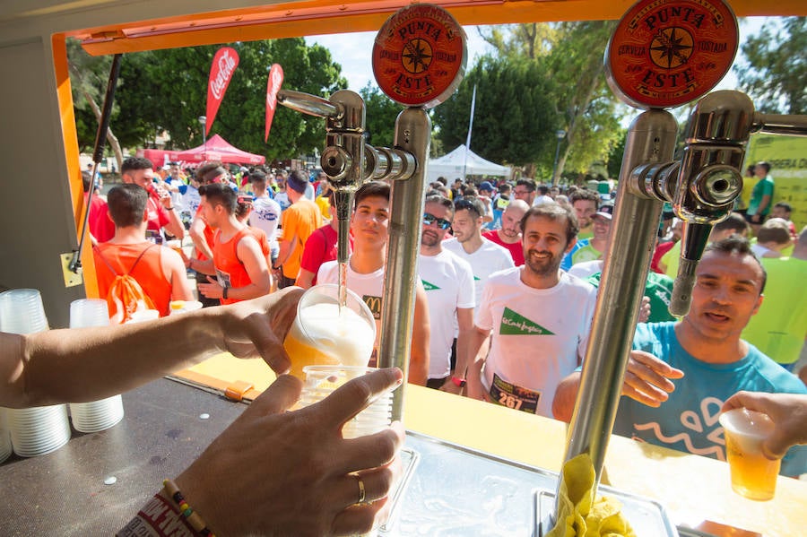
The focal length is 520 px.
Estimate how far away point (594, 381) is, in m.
1.002
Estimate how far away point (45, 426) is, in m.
1.310
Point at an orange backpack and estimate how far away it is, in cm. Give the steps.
Position in the image: (125, 293)
Endpoints: (125, 322), (146, 246)
Span in pixels = √((146 - 125)² + (322 - 246)²) = 79 px
True span ≈ 38.0 cm
Depth = focal length × true span / span in pixels = 520 × 38.0 / 79 = 250.1 cm
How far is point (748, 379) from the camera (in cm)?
209.0
